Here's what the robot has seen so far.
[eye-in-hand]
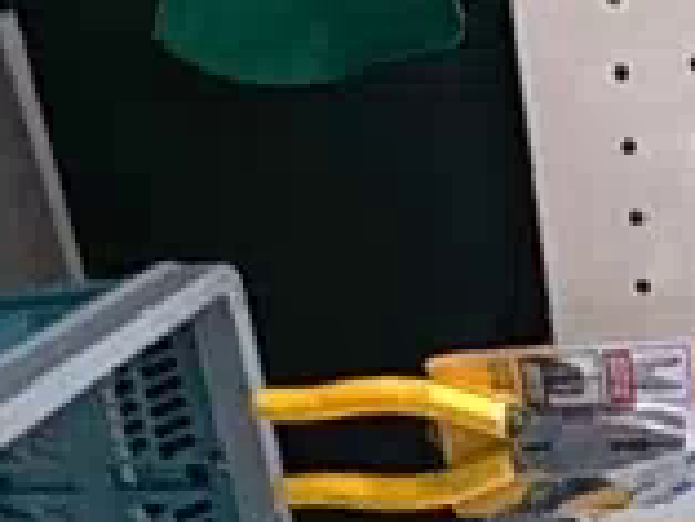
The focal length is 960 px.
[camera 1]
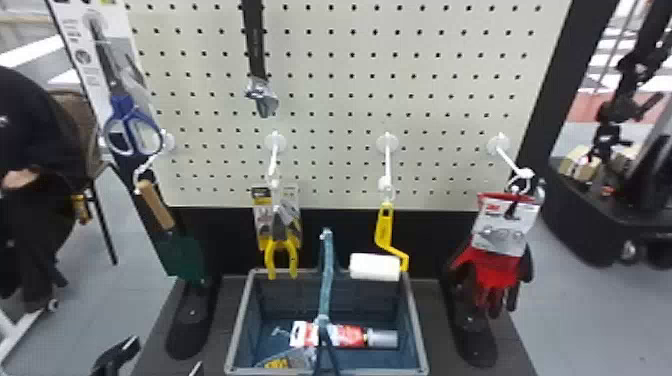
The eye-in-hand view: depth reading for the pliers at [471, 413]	33.9 cm.
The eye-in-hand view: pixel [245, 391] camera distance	39.5 cm.
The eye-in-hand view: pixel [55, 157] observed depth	52.8 cm.
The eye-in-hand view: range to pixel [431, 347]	46.8 cm.
